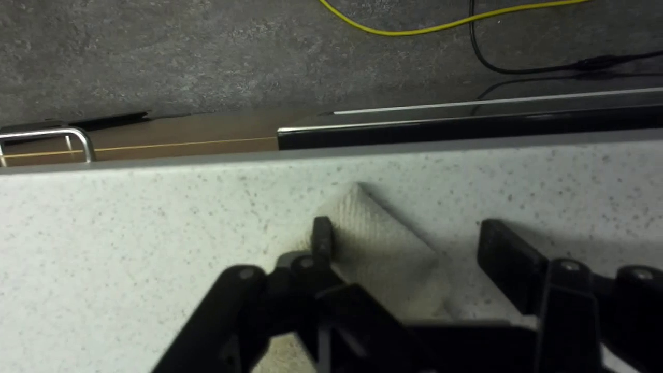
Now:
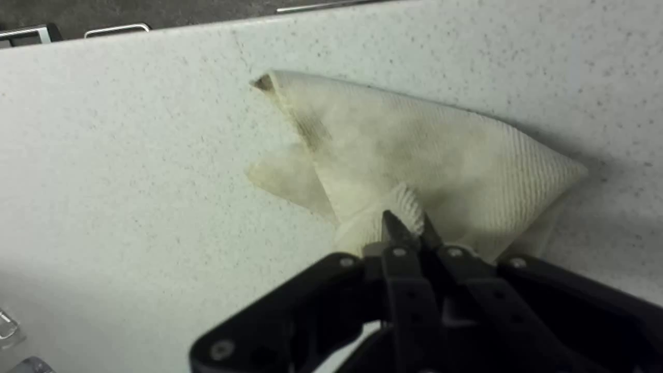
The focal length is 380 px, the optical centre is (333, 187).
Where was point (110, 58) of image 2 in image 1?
[41, 212]
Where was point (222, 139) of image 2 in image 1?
hidden
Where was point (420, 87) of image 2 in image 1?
hidden
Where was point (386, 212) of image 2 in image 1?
moved
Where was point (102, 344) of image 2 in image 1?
out of view
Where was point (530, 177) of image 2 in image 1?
out of view
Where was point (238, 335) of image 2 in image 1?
on the gripper
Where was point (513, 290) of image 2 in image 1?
on the gripper
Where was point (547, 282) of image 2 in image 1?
on the gripper
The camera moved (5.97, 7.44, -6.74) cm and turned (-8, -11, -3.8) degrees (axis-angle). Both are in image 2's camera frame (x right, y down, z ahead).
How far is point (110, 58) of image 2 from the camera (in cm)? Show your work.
Same point in image 1: (41, 212)
Lens distortion: small
Corrected for the turn = (41, 212) rotated by (8, 11, 3.8) degrees = (143, 144)
Parallax in y = 144 - 58 = 86 px
Pixels from centre = 144 - 187 = -43 px
Depth = (focal length * move down - pixels from centre * move ahead) / parallax = (380 * 7.44 - (-43) * (-6.74)) / 86 = (2827.2 - 289.82) / 86 = 2537.38 / 86 = 29.5 cm
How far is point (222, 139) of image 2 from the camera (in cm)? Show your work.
Same point in image 1: hidden, so can't triangulate
Depth by eye ~ 28.7 cm
